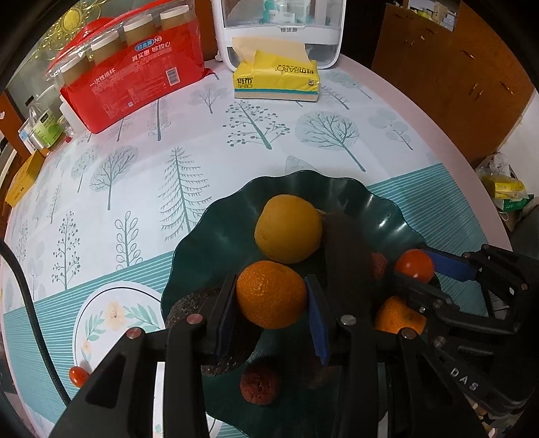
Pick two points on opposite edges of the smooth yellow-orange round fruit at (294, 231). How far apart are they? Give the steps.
Actual span ≈ 4.8 cm
Edges: (258, 220), (320, 239)
Span in the image = √((320 - 258)² + (239 - 220)²) = 65 px
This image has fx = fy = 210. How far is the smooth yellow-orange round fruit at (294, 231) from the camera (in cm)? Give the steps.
Depth = focal length × actual span / span in the image = 210 × 4.8 / 65 = 15.5 cm
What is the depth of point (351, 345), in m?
0.06
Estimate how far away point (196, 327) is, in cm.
7.3
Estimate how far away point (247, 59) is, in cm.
24.5
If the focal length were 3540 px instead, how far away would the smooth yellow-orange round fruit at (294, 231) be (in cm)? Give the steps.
Depth = focal length × actual span / span in the image = 3540 × 4.8 / 65 = 261.4 cm
